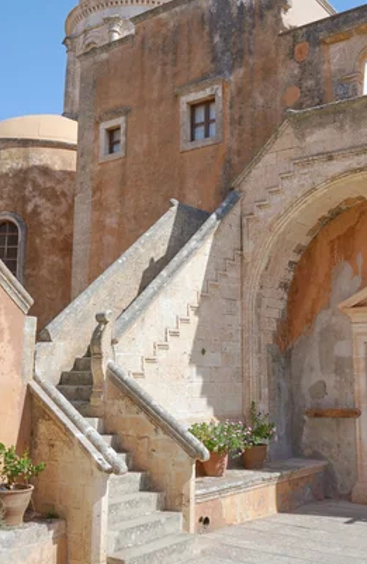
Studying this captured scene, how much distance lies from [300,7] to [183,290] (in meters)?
6.98

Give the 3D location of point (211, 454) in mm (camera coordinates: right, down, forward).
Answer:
(394, 2387, 9224)

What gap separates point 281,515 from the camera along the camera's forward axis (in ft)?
30.7

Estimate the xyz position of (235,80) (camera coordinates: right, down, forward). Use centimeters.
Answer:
(105, -409, 1307)

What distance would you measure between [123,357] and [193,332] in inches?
62.6

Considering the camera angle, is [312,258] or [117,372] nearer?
[117,372]

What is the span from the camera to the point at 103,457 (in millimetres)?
6492

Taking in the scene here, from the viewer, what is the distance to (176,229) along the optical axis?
11577 millimetres

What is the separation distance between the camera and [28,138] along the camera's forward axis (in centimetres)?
1854

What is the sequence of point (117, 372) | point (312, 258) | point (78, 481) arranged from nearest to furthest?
point (78, 481) < point (117, 372) < point (312, 258)

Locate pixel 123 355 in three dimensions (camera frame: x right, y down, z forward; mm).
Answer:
(-794, 959, 8767)

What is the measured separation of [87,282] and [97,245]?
890 millimetres

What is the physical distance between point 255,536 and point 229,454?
2.25 m

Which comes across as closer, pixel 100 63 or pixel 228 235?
pixel 228 235

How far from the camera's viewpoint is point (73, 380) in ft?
29.6

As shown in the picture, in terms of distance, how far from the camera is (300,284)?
464 inches

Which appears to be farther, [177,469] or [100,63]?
[100,63]

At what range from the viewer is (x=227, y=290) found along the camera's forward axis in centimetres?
1081

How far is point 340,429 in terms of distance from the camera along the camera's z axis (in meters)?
11.0

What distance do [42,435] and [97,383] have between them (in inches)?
59.7

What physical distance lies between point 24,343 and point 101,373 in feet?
5.07

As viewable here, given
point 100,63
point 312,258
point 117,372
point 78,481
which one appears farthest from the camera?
point 100,63

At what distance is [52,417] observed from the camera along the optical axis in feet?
22.5
